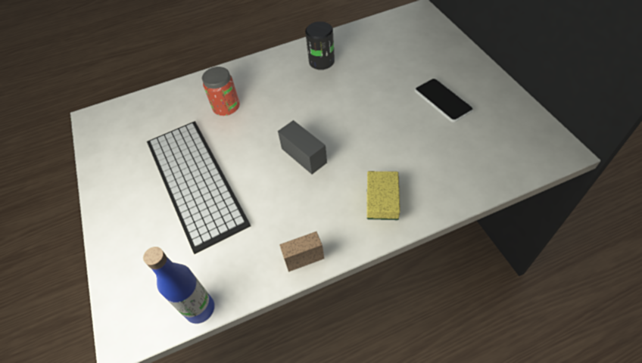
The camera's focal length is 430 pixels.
camera range to point (331, 38):
114.3 centimeters.
the block at (303, 147) z distance from camera:
96.3 centimeters.
point (488, 85) / the sponge at (383, 195) distance:
47.2 centimeters.
camera range to the sponge at (383, 195):
90.8 centimeters.
closest to lens, the keyboard at (197, 187) or the bottle at (179, 286):
The bottle.
closest between point (182, 358) and point (304, 21):
Point (182, 358).
the block at (303, 147) ↔ the keyboard at (197, 187) distance:
25.8 centimeters.
